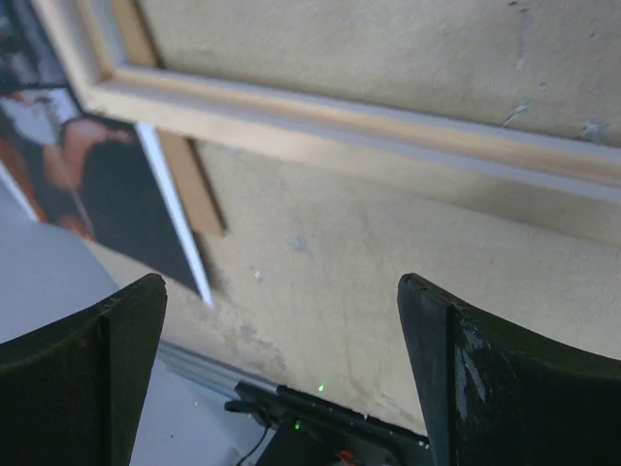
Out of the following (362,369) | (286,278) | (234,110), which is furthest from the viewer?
(362,369)

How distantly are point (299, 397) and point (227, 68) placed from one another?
1.011 ft

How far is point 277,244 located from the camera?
0.845 feet

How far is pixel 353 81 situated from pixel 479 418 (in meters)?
0.123

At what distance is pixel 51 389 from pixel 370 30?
5.53 inches

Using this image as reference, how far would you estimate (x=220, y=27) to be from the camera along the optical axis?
0.586ft

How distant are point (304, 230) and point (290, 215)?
0.012 meters

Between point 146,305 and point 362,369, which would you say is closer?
point 146,305

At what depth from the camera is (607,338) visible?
174mm

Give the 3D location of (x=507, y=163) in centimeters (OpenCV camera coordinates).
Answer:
(6.9, -2.4, 15.1)

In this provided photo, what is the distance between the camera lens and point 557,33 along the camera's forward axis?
0.121 meters

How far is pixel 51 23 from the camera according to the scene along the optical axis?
21.0cm

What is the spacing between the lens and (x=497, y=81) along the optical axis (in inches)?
5.37

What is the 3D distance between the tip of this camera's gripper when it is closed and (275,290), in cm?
15.0

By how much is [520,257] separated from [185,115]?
0.528 ft

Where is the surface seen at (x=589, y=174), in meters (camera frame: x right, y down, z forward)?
(0.089, -0.019, 0.139)

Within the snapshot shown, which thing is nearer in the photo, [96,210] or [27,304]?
[96,210]

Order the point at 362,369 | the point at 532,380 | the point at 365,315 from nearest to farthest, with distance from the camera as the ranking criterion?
the point at 532,380, the point at 365,315, the point at 362,369

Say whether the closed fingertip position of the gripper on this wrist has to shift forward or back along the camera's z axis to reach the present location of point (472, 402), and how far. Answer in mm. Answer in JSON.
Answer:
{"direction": "back", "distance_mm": 55}

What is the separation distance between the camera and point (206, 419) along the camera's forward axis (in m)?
0.672

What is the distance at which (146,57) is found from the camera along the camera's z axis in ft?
0.687

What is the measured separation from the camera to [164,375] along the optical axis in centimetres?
61.4

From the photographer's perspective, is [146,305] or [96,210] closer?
[146,305]

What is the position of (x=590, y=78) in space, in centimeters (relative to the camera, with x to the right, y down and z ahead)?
(7.9, -4.4, 12.3)

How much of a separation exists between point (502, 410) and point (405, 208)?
116 millimetres

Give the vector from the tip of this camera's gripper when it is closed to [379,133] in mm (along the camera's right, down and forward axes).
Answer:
(38, -57, 22)

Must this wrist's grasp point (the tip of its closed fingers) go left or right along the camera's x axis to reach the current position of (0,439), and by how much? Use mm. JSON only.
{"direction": "left", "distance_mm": 37}
